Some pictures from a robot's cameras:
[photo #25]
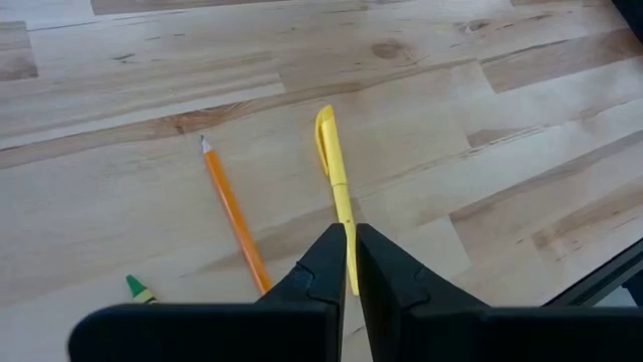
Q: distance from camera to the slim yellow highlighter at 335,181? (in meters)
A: 0.237 m
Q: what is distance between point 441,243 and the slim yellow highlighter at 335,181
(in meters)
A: 0.097 m
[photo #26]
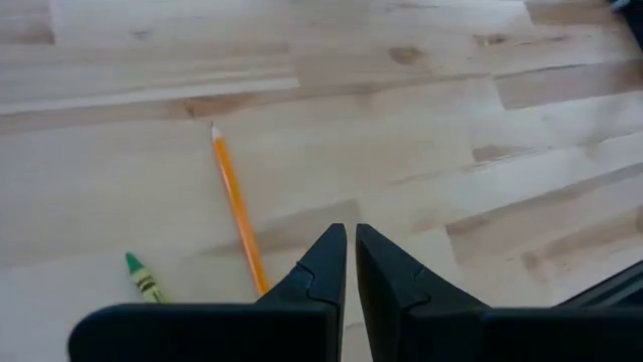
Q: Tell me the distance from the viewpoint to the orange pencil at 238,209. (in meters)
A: 0.213 m
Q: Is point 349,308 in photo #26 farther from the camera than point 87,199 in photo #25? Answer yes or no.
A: yes
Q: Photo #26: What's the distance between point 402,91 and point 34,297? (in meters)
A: 0.288 m
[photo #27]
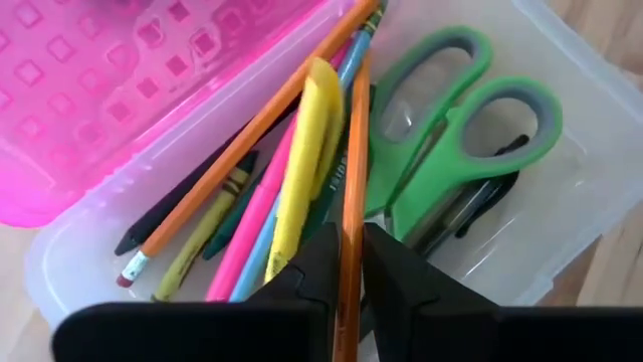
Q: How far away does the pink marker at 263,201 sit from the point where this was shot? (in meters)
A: 0.123 m
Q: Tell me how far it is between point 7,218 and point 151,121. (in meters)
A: 0.067 m
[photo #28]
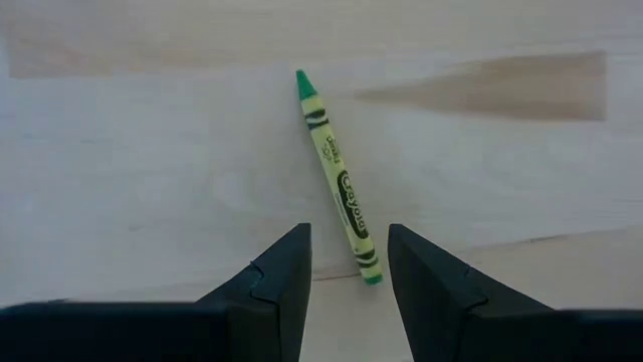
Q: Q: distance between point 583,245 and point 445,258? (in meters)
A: 0.124 m
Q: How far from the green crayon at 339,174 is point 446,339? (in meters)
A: 0.078 m
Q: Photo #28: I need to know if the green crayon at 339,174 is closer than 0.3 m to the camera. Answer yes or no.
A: yes
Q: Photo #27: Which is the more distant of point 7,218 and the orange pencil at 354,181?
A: point 7,218
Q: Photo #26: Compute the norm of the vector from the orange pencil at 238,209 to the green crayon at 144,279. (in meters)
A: 0.066 m
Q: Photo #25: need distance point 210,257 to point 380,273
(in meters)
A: 0.156 m
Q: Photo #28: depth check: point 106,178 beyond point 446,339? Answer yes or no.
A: yes
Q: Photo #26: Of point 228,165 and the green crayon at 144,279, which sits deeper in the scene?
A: point 228,165
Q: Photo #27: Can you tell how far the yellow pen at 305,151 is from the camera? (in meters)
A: 0.107 m
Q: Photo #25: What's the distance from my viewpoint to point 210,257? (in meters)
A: 0.201 m
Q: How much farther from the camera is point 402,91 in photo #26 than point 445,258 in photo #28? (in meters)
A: 0.209 m
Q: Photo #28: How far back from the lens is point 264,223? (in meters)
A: 0.141 m
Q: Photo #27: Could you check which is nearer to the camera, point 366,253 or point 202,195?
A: point 366,253
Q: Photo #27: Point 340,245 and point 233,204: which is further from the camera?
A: point 233,204
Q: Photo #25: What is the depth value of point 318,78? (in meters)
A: 0.266 m
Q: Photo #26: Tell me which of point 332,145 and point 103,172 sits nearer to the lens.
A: point 103,172
